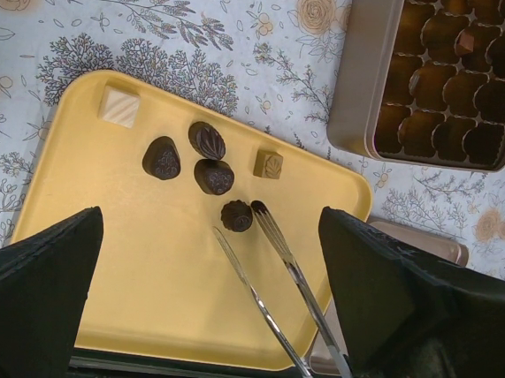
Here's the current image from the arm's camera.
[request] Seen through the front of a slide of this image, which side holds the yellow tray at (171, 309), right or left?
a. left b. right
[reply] a
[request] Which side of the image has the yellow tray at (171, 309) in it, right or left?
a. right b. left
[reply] b
